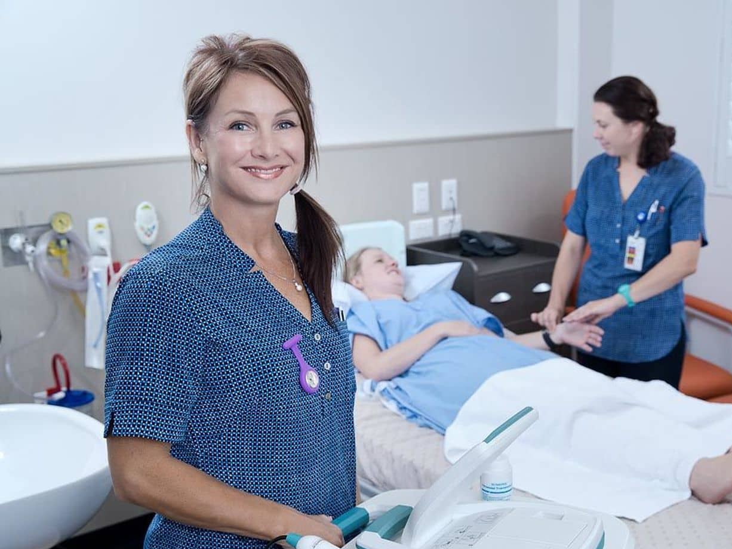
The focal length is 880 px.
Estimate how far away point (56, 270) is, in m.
2.65
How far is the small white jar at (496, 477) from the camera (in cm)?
135.5
